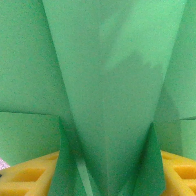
the green folds seen at (108, 81) up/down offset (gripper frame)	5 cm up
the green folds seen at (108, 81) distance to camera	6 cm
